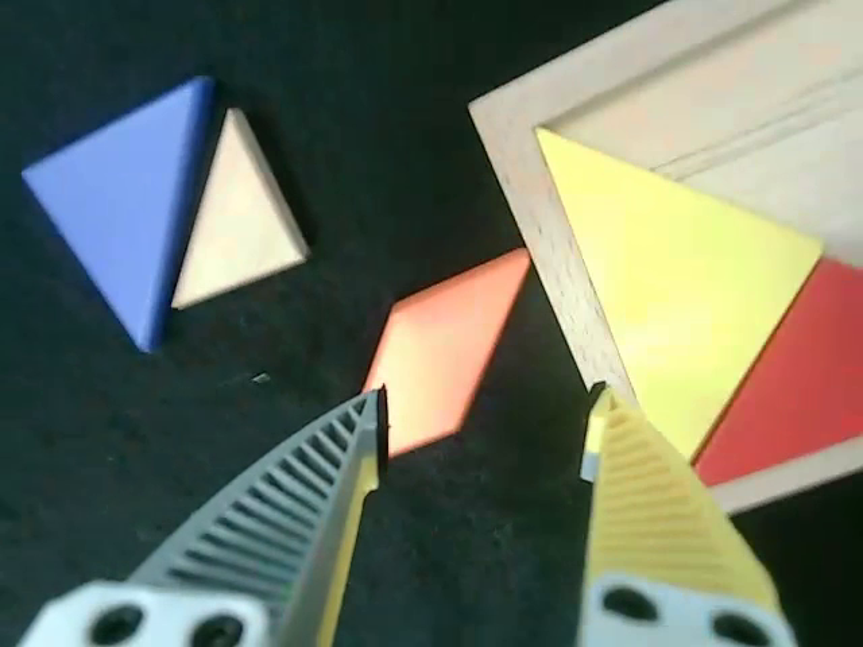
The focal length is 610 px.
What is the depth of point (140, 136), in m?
0.130
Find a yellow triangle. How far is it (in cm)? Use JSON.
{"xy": [674, 303], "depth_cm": 14.2}
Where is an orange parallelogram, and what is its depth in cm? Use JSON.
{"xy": [445, 344], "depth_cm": 15.1}
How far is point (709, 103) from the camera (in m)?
0.129
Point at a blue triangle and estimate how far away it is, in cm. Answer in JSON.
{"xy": [115, 202], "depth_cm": 13.6}
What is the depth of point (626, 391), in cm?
15.2
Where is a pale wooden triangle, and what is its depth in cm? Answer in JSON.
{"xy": [236, 223], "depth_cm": 13.7}
